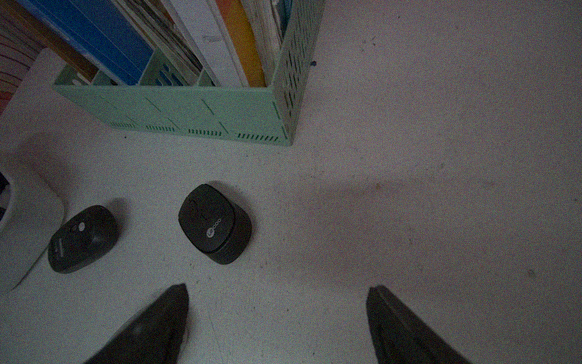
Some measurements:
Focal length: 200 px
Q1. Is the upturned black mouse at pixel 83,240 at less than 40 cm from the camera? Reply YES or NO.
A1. YES.

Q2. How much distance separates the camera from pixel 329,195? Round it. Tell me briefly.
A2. From the lens, pixel 329,195 is about 22 cm away.

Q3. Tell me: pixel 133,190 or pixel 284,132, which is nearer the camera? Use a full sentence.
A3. Of the two, pixel 133,190 and pixel 284,132, the one nearest the camera is pixel 284,132.

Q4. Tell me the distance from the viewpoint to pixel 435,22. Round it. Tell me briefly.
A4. Pixel 435,22 lies at roughly 27 cm from the camera.

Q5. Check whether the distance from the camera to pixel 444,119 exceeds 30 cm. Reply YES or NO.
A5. NO.

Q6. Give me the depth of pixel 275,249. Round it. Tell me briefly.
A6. The picture puts pixel 275,249 at a depth of 22 cm.

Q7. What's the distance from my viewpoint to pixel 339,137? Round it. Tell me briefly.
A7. The picture puts pixel 339,137 at a depth of 25 cm.

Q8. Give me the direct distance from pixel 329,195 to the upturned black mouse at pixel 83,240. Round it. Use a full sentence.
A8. As the crow flies, pixel 329,195 to the upturned black mouse at pixel 83,240 is 30 cm.

